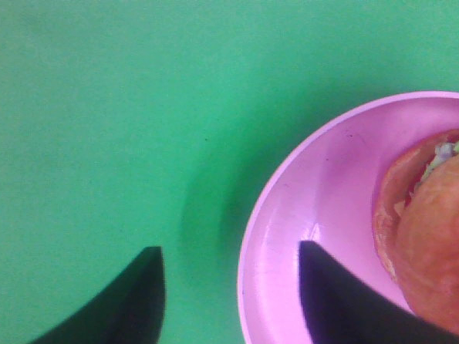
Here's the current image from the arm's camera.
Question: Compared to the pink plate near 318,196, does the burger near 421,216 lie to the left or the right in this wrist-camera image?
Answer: right

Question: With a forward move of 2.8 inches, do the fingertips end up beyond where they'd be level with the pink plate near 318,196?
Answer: nope

